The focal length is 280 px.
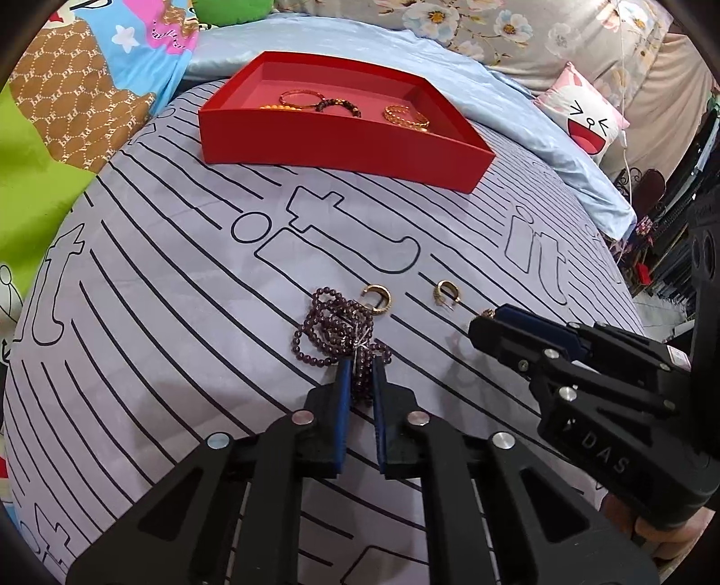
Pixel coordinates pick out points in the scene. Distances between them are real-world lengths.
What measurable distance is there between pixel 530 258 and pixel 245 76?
34.8 centimetres

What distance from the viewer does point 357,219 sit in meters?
0.182

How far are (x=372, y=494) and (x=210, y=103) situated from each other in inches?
10.63

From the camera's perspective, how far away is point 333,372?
128mm

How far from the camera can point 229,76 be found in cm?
28.1

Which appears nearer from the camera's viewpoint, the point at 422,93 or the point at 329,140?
the point at 329,140

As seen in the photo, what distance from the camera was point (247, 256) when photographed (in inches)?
5.80

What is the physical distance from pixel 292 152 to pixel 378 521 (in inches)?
9.27

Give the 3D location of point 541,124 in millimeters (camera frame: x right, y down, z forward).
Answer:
(485, -449, 520)

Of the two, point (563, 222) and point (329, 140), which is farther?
point (563, 222)

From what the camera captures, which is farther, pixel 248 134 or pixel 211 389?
pixel 248 134

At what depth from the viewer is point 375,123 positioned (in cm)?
16.8

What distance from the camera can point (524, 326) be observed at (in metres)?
0.131

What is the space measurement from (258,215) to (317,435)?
13.9 cm

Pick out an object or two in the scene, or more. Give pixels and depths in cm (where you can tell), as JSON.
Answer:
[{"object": "pink pillow", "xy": [584, 117]}, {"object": "light blue sheet", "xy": [518, 103]}, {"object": "purple bead strand", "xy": [335, 330]}, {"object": "red tray", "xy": [341, 148], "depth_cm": 18.6}]

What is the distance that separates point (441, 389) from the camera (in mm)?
136

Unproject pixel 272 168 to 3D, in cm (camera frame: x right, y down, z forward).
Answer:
(-6.7, -9.5, 19.0)

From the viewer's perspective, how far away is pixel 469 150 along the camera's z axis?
0.624ft
